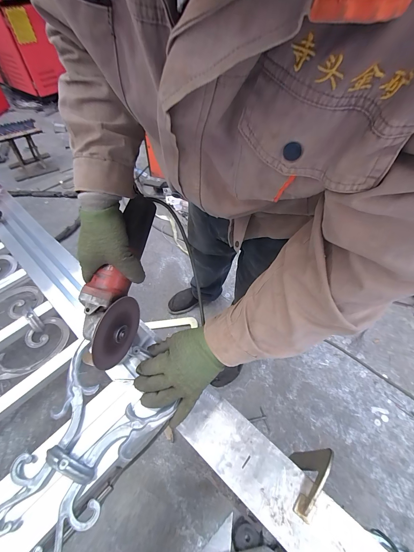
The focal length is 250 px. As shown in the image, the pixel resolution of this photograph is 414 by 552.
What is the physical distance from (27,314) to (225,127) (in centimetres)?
55.8

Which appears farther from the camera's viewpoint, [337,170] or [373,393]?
[373,393]

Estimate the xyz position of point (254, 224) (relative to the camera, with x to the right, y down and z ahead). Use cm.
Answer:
(9.1, -9.8, 47.8)

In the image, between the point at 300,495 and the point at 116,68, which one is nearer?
the point at 116,68

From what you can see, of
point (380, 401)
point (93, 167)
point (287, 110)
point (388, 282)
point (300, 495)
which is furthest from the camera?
point (380, 401)

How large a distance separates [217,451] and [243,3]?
0.547m

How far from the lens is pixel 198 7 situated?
0.132 metres

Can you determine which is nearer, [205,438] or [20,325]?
[205,438]

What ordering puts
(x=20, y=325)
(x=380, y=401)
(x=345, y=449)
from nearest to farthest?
(x=20, y=325), (x=345, y=449), (x=380, y=401)

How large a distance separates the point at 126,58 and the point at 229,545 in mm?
1143

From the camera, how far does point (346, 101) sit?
156mm

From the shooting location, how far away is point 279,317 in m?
0.314

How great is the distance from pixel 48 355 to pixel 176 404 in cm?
29.4

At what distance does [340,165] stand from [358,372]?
1.188 m

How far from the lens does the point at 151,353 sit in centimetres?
44.5

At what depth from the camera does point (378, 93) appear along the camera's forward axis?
0.149 m

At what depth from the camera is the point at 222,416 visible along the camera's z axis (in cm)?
47.0

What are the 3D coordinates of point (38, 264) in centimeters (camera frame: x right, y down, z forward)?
(-41.7, -2.7, 61.5)

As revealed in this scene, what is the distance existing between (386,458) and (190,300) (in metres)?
0.966

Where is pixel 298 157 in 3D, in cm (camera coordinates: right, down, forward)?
(7.2, -9.3, 19.8)

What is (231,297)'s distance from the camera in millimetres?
1303

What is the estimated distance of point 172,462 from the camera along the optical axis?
88.1 cm

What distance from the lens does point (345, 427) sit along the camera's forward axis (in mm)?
960
